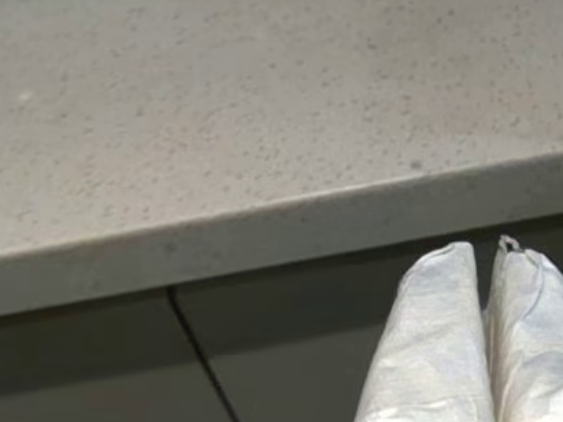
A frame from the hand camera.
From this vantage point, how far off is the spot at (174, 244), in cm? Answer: 37.7 centimetres.
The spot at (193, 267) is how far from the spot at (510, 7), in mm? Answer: 194 millimetres.
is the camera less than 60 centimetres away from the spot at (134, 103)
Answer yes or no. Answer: Yes.
